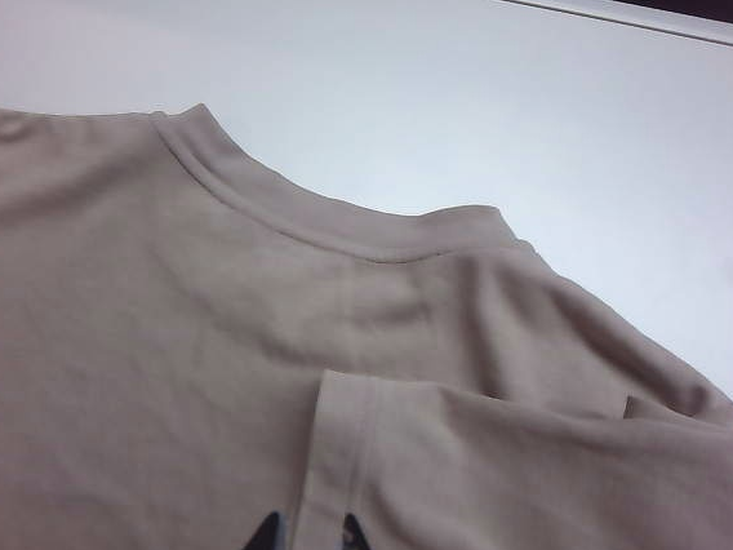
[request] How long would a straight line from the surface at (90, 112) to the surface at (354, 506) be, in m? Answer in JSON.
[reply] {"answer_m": 0.259}
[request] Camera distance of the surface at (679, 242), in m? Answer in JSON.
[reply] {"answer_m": 0.271}
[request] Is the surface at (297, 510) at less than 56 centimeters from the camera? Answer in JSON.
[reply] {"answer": true}
